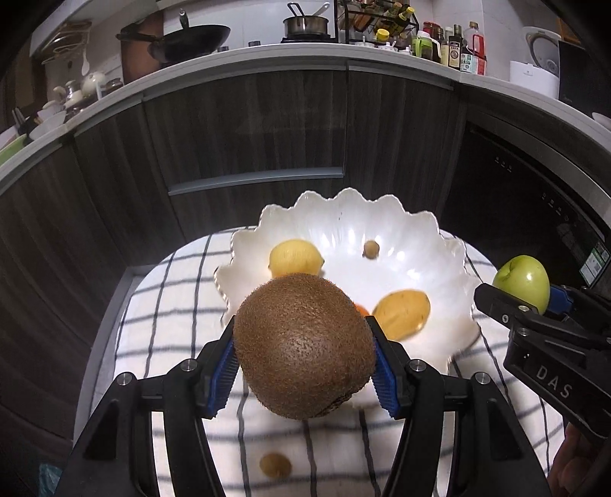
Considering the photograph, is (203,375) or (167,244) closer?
(203,375)

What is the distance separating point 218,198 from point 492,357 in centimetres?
80.3

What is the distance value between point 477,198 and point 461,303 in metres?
0.568

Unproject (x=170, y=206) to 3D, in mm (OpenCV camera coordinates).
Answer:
(-468, -189, 721)

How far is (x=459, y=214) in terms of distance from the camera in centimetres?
67.8

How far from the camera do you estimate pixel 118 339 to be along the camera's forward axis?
23.3 centimetres

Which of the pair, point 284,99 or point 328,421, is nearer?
point 328,421

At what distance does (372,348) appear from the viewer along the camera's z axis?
3.25 inches

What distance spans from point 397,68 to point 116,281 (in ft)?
4.339

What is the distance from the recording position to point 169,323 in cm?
25.9

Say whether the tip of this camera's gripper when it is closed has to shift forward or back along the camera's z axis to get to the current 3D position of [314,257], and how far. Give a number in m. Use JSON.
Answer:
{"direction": "forward", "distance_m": 0.136}

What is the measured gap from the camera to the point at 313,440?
16.6 cm

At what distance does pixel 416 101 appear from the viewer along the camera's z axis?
20.70 inches

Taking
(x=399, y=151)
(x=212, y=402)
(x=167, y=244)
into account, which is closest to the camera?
(x=212, y=402)

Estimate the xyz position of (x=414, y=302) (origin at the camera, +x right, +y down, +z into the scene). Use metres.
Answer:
(0.115, 0.045, 0.221)

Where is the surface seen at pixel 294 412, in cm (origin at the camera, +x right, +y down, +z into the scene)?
(-0.3, 5.5, 7.2)

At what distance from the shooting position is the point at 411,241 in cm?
30.1

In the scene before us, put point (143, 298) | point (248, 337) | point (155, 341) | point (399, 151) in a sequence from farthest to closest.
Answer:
point (399, 151), point (143, 298), point (155, 341), point (248, 337)

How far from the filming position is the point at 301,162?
0.670 metres

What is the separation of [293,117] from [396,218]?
0.451 meters

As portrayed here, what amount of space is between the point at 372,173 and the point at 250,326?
0.733 meters

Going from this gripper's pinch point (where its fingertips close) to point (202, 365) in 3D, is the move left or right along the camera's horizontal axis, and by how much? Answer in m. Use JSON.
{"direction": "left", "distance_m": 0.036}

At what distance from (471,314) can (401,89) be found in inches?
25.29

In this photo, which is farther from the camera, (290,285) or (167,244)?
(167,244)

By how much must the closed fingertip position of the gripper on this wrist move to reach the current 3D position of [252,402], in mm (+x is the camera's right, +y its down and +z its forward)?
(-48, 104, 63)

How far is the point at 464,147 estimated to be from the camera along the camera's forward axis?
22.39 inches

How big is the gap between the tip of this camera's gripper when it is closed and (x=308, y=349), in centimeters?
5.9
